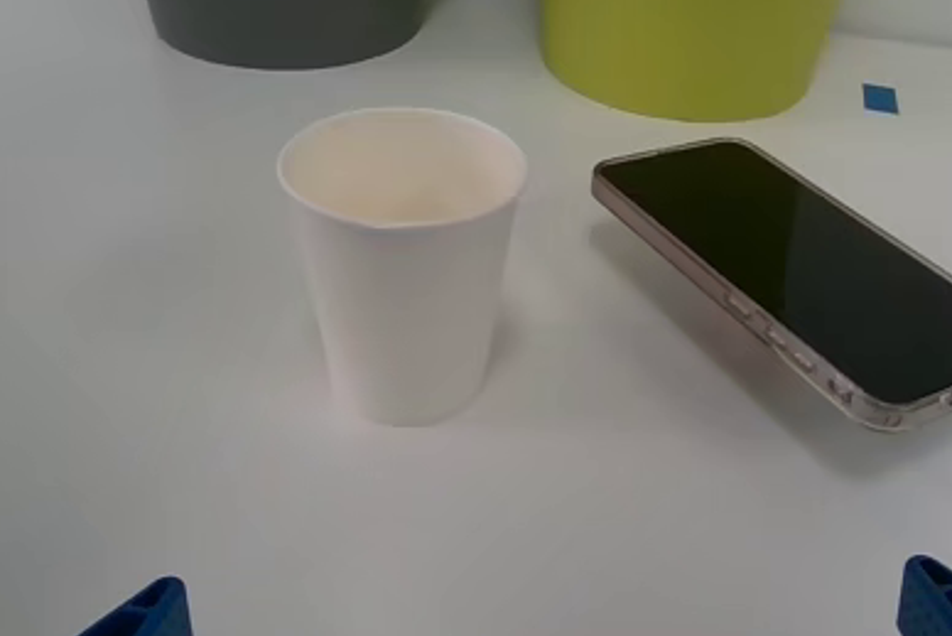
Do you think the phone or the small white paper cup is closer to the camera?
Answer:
The small white paper cup sits closer.
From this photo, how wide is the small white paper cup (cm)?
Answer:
It measures about 6.0 cm.
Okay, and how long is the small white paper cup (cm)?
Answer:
It's about 9.7 cm long.
